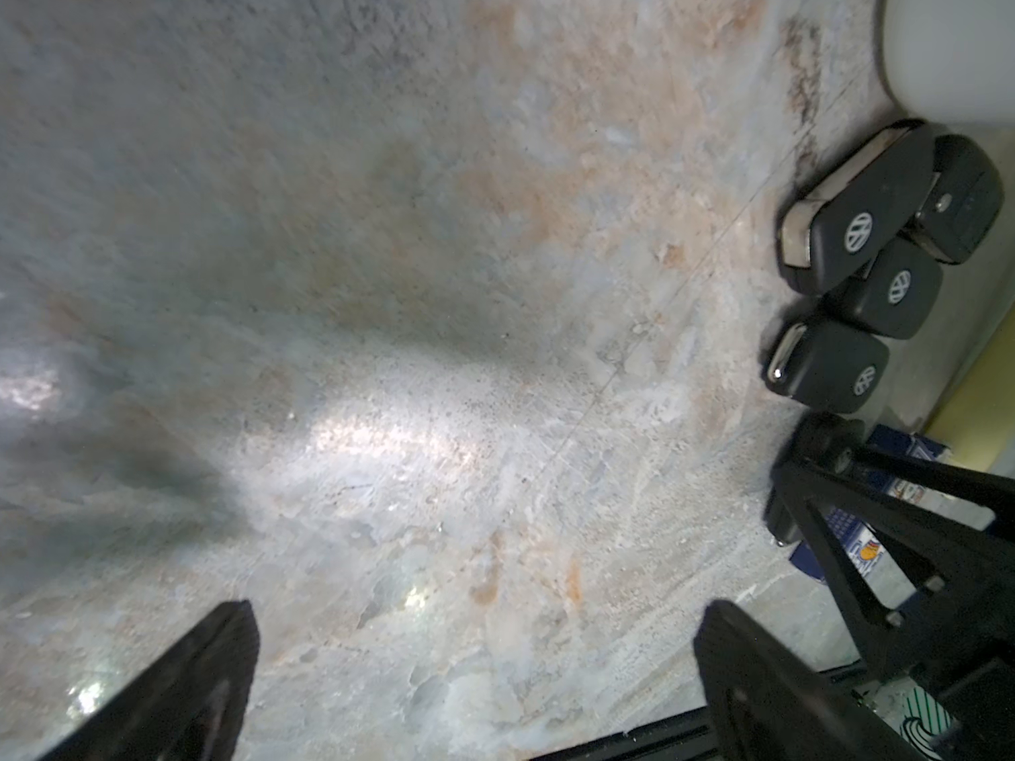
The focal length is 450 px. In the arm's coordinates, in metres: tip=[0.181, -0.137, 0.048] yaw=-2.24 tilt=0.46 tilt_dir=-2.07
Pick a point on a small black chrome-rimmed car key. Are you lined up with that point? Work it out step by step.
Small black chrome-rimmed car key: at (863, 202)
Going straight down, the gripper lands at: (410, 500)
Gap right in the picture ≈ 0.154 m
Gap up in the picture ≈ 0.071 m
Picture right, in the arm's axes = (cos(yaw), sin(yaw)) = (cos(-2.24), sin(-2.24)) = (-0.620, -0.784)
Picture up, in the arm's axes = (-sin(yaw), cos(yaw)) = (0.784, -0.620)
Move = gap right × picture right + gap up × picture up = 0.154 × (-0.620, -0.784) + 0.071 × (0.784, -0.620) = (-0.040, -0.165) m
Target = tip + move = (0.181, -0.137) + (-0.040, -0.165) = (0.141, -0.302) m
Distance to move = √((-0.040)² + (-0.165)²) = 0.170 m
Lined up (within 0.02 m)? 0.170 ≥ 0.02, so no
